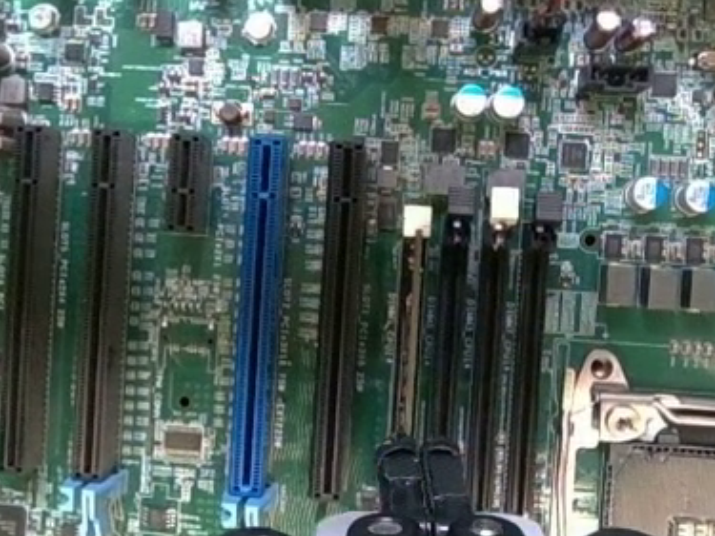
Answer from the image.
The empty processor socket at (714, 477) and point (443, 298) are 8 cm apart.
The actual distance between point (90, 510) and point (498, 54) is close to 15 cm.
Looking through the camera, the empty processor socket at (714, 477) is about 19 cm away.
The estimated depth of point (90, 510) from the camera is 18 cm.
